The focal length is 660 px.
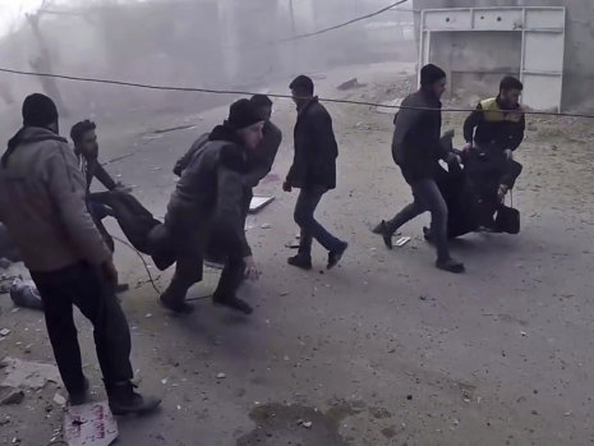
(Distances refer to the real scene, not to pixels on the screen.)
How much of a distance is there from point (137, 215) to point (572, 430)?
3.47 m

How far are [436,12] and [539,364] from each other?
35.0 ft

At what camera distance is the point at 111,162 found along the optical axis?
11484 millimetres

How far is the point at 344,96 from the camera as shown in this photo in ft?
53.1

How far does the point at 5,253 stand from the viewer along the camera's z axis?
713cm

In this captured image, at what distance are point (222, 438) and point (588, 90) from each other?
10.7m

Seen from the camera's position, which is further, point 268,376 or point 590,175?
point 590,175

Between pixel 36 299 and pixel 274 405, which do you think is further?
pixel 36 299

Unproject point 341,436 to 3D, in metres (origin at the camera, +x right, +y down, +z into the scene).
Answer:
(0.26, 1.26, 3.92)

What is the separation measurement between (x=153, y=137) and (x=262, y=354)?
9.45 meters

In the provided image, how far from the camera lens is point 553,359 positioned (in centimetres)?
465

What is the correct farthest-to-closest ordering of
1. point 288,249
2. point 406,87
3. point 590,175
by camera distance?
1. point 406,87
2. point 590,175
3. point 288,249

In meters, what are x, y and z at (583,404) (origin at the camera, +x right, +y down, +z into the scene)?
(1.77, 1.13, 4.16)

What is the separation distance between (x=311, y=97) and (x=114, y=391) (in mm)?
2918

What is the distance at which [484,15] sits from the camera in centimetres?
1301

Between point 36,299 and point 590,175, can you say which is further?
point 590,175

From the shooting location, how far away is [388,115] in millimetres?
13110

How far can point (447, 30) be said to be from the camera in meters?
13.7

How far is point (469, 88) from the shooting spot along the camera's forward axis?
13.8 metres

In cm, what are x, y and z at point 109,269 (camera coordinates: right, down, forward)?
(-109, 27, 382)

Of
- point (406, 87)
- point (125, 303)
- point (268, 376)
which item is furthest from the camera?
point (406, 87)

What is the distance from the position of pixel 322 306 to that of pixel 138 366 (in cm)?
162

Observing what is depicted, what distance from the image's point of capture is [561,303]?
17.8ft
